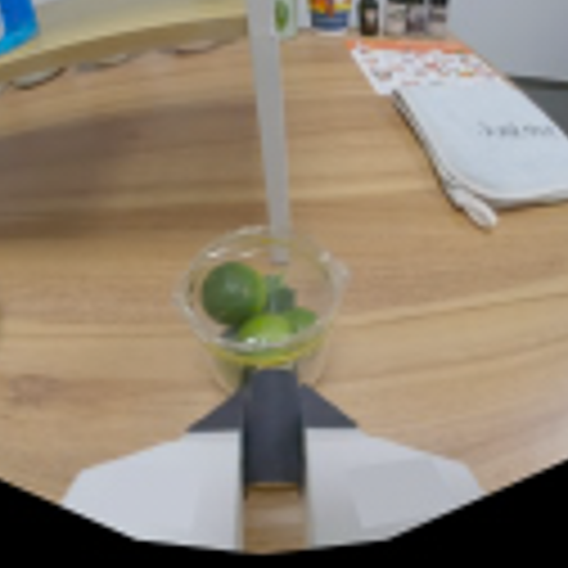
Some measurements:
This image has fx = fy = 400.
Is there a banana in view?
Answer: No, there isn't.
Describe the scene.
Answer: A gripper points at a clear container holding round green fruits on a wood-grain tabletop. A pale pouch with writing on it lies to the right, beside a sheet with an orange and white pattern. Several small containers stand at the far edge.
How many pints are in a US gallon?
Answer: Eight pints.
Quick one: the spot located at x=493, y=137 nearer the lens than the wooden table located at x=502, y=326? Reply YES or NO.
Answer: NO.
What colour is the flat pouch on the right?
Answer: The pouch is a pale greyish white.
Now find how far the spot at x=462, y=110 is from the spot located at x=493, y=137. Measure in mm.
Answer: 51 millimetres.
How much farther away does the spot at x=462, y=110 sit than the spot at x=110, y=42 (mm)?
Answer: 201 millimetres.
